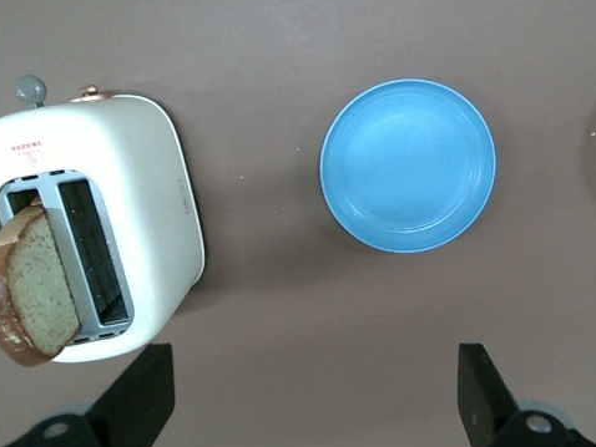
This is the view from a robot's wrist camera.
Where, left or right, would the blue plate @ x=409, y=156 be in a left-right mirrored copy of the picture?
(A) left (B) right
A
Sliding the toaster straight sideways out of the frame, which way is the longer trip, right or left?
(A) left (B) right
B
Which half of the photo should I crop off to keep the blue plate @ x=409, y=156, right or left?
(A) left (B) right
A
